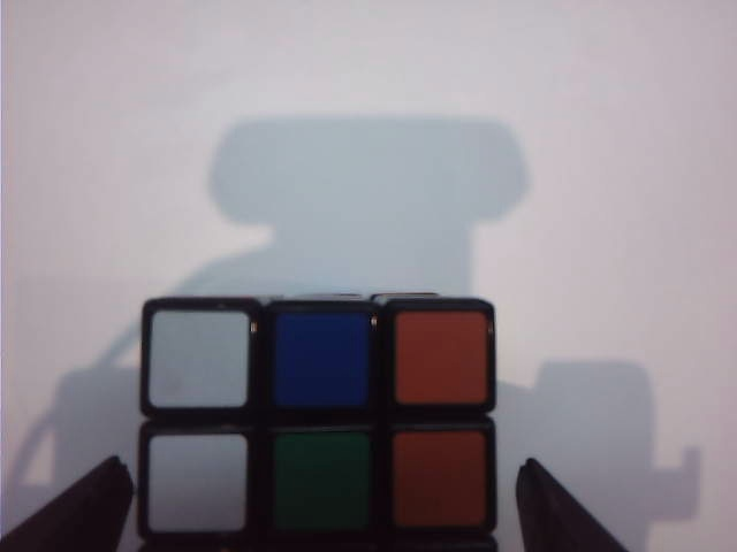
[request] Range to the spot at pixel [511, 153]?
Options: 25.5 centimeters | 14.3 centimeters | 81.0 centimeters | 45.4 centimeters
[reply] 14.3 centimeters
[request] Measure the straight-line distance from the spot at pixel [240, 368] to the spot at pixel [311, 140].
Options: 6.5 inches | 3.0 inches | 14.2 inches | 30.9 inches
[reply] 3.0 inches
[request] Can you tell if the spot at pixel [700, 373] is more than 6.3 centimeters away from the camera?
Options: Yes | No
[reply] Yes
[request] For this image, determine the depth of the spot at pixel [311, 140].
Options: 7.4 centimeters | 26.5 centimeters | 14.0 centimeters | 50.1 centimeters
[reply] 14.0 centimeters
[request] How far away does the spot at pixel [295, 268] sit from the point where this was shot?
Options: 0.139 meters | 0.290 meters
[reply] 0.139 meters
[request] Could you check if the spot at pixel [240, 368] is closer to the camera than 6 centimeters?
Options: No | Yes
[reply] No
